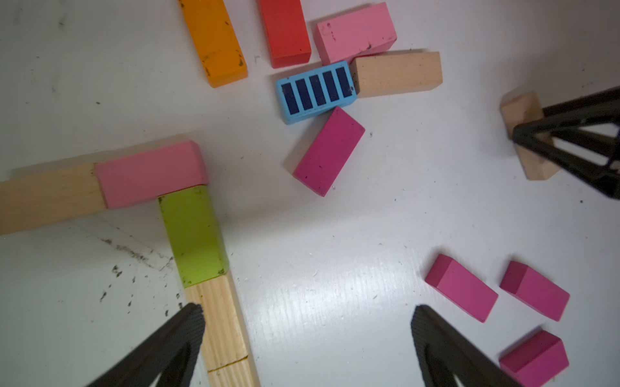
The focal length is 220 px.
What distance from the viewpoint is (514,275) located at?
0.657 ft

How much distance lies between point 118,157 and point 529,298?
1.171 feet

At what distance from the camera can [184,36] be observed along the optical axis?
0.508ft

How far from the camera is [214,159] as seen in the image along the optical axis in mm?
160

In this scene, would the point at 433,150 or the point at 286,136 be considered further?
the point at 433,150

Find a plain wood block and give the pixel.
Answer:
(47, 197)

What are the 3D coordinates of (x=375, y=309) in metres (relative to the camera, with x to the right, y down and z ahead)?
(0.057, 0.094, 0.186)

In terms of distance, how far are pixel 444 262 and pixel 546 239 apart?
12.6 centimetres

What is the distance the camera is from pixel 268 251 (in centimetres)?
16.9

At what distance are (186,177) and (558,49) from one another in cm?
35.8

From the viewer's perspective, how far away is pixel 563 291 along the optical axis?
20.3 centimetres

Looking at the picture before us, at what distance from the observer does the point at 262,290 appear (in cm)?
16.9

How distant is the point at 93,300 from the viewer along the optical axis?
0.487 feet

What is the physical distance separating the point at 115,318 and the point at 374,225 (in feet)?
0.664

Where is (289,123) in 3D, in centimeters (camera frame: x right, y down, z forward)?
(-1.5, -5.0, 16.4)

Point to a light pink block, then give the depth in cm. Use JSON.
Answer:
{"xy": [150, 174], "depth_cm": 14.1}

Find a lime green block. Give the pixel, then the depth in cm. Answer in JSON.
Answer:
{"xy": [192, 234], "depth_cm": 14.5}

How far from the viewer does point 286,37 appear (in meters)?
0.155

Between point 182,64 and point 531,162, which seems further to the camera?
point 531,162
